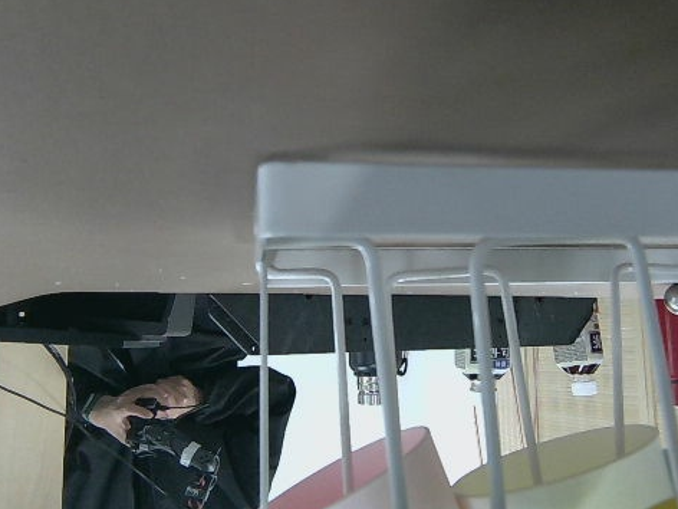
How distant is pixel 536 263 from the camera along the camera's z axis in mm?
261

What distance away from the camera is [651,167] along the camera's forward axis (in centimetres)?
13.2

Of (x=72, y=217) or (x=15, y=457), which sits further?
(x=15, y=457)

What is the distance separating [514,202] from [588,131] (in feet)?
0.070

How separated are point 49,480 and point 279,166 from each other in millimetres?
998

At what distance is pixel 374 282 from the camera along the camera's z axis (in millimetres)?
146

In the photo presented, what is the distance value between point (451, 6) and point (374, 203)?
0.194 ft

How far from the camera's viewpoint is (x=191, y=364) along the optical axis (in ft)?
4.697

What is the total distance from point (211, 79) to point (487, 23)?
0.037m

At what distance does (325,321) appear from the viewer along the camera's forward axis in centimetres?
53.5

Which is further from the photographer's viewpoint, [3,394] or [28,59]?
[3,394]

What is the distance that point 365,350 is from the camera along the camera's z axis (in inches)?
21.50

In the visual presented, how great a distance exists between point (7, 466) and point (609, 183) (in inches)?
40.05

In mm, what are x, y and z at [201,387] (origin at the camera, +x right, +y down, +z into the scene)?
(-290, 282, 1450)

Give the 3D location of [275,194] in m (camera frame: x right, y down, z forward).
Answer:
(-0.012, -0.011, 0.123)

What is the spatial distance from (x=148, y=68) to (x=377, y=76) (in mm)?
29

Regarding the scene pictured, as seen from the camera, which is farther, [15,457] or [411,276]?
[15,457]

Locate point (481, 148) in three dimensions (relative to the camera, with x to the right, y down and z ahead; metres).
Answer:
(0.026, -0.020, 0.122)

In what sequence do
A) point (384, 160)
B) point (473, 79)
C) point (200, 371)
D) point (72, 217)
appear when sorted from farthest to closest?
point (200, 371) > point (72, 217) > point (384, 160) > point (473, 79)

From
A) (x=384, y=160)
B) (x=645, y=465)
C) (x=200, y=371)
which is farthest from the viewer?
(x=200, y=371)

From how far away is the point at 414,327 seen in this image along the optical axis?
570 millimetres

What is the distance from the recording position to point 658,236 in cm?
13.0

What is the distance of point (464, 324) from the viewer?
1.945 feet
